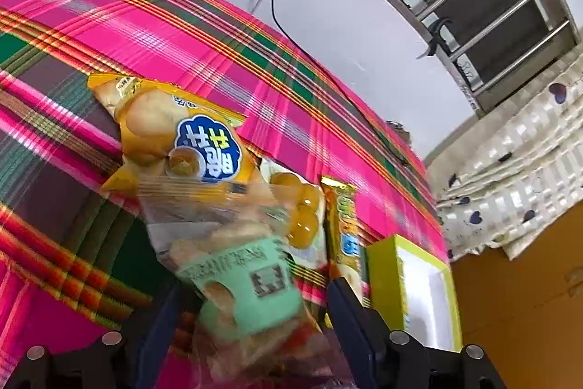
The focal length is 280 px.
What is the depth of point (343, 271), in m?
0.190
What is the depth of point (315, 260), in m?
0.200
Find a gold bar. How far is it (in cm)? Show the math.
Pixel: (340, 225)
Edge pixels: (326, 239), (360, 236)
Span in pixels = √((360 - 326)² + (239 - 236)²) = 34 px
Physical span ≈ 2.7 cm
Distance from the camera = focal length × physical span / span in pixels = 280 × 2.7 / 34 = 22.2 cm
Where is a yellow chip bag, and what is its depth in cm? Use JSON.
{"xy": [173, 134], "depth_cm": 12.2}
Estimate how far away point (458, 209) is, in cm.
72.1
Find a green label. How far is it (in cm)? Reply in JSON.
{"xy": [241, 283], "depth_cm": 9.8}
